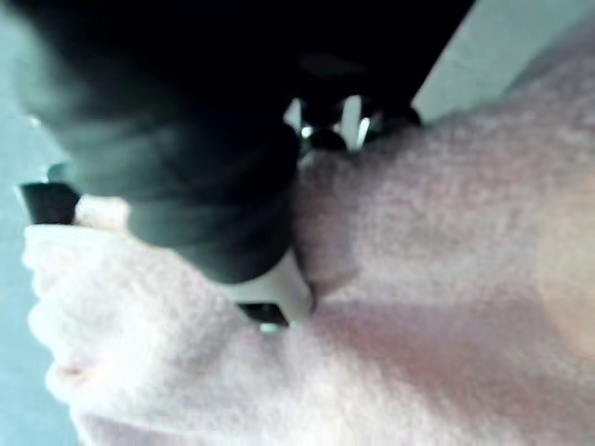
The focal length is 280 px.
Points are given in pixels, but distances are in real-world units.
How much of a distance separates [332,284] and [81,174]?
0.339ft

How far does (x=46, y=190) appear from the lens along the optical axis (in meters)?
0.169

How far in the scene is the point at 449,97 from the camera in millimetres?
187

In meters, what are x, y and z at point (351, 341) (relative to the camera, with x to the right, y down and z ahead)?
(0.031, 0.054, 0.138)

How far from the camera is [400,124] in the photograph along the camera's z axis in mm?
117

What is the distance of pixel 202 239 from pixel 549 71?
0.140m

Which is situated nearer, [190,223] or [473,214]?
[190,223]

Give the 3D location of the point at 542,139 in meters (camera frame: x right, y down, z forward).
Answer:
(0.100, -0.036, 0.109)

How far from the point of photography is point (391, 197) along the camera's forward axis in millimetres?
118

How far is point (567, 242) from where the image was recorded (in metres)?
0.113

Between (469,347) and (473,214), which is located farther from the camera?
(469,347)

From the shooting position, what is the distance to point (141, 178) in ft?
0.201

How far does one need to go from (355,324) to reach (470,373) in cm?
6.4

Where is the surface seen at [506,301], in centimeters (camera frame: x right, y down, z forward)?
(10.0, 3.2, 12.8)

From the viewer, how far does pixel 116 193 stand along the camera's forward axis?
0.204ft

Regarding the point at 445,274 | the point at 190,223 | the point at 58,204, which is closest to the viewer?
the point at 190,223

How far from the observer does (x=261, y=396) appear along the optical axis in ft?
0.460

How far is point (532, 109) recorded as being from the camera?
0.105m

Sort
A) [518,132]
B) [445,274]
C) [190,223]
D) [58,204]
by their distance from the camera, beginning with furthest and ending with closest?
1. [58,204]
2. [445,274]
3. [518,132]
4. [190,223]

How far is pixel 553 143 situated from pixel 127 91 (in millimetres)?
146

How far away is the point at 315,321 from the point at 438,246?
0.066 metres

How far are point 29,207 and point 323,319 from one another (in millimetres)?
188
